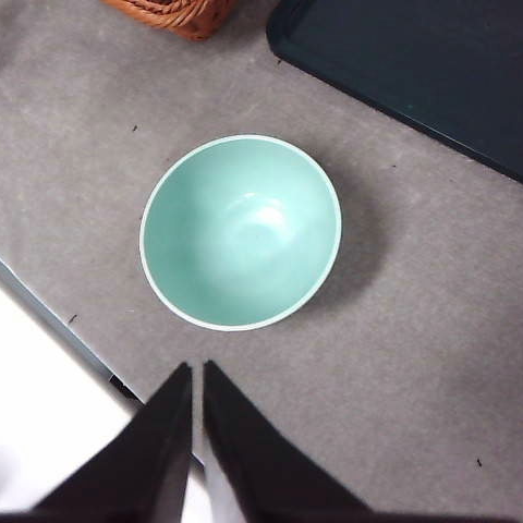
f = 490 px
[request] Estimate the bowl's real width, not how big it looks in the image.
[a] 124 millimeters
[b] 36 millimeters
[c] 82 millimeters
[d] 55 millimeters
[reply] [a]
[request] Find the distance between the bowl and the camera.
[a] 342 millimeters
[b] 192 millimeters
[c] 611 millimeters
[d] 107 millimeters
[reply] [a]
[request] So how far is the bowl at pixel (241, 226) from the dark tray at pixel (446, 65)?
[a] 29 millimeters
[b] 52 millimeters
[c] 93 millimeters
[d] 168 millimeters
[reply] [d]
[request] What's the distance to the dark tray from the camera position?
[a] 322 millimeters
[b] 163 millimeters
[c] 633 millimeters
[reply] [a]
